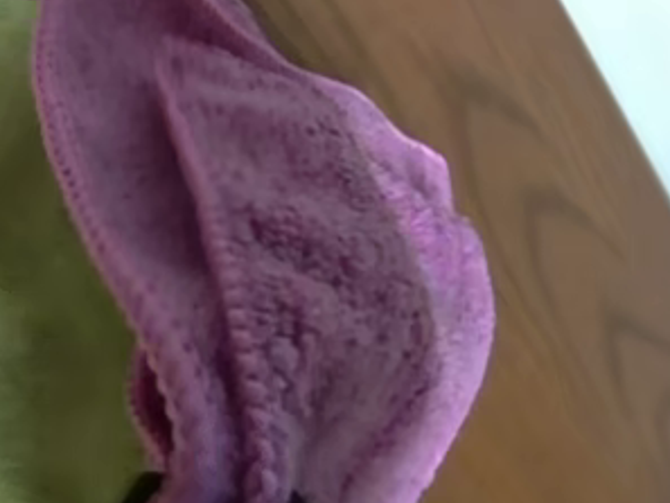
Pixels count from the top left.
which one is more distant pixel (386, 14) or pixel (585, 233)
pixel (585, 233)
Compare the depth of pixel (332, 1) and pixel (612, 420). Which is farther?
pixel (612, 420)
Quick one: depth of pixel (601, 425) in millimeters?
482
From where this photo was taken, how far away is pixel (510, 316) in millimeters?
414
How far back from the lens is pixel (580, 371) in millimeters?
464
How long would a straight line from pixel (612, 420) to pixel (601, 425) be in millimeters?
14
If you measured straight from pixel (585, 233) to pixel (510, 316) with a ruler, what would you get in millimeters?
83
